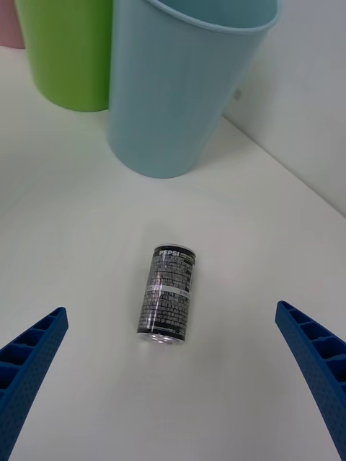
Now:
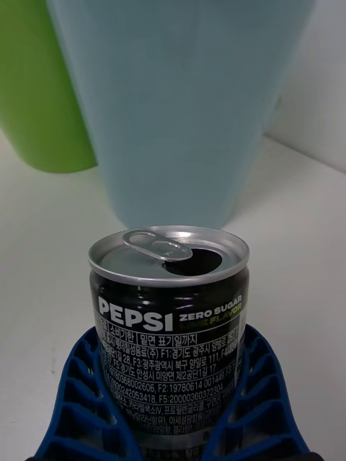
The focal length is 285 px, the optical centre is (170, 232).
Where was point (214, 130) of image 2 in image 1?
[197, 100]
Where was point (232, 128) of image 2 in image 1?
[207, 101]
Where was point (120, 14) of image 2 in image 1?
[163, 24]
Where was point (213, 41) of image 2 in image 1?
[206, 51]
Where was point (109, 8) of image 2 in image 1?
[158, 20]
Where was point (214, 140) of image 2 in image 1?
[195, 106]
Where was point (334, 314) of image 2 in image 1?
[247, 239]
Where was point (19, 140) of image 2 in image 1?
[45, 75]
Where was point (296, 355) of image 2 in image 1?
[219, 257]
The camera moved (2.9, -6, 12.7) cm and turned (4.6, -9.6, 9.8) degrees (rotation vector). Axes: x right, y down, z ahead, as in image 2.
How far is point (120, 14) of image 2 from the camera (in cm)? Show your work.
In image 1: (163, 24)
Lens distortion: too large to triangulate
Depth ~ 12.3 cm
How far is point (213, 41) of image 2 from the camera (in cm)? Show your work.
In image 1: (206, 51)
Lens distortion: too large to triangulate
Depth ~ 13.0 cm
